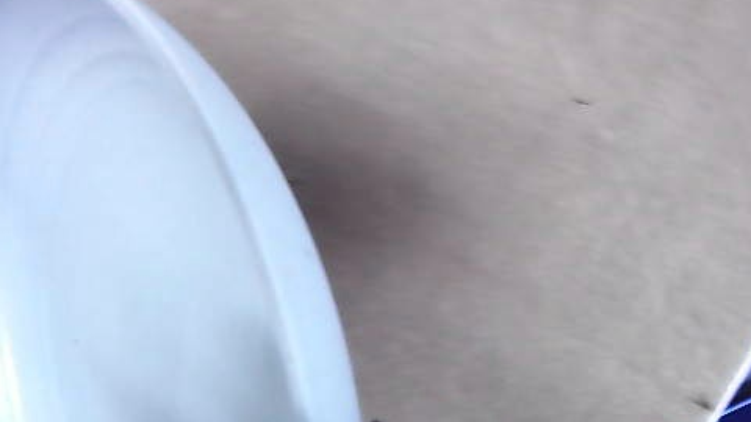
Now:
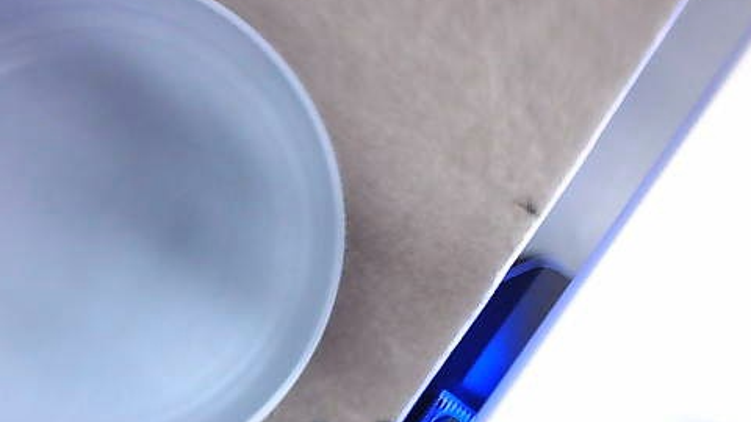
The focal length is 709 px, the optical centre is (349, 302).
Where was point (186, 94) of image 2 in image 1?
[403, 329]
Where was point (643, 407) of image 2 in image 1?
out of view
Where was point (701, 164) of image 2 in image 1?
out of view
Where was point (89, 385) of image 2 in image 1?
out of view
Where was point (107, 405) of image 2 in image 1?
out of view
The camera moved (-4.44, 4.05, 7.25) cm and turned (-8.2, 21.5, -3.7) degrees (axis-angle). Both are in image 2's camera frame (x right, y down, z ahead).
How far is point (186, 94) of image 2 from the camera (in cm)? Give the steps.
Same point in image 1: (403, 329)
Lens distortion: small
With the camera's turn undone = (403, 329) rotated by (8.2, -21.5, 3.7) degrees = (131, 220)
Disparity in y = 220 - 94 = 126 px
Pixels from centre = 220 - 302 = -82 px
Depth = (focal length × move down - pixels from centre × move ahead) / disparity = (709 × 4.05 - (-82) × 7.25) / 126 = (2871.45 - (-594.5)) / 126 = 3465.95 / 126 = 27.5 cm
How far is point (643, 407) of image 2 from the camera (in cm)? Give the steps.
Same point in image 1: out of view, so can't triangulate
Estimated depth ≈ 27.8 cm
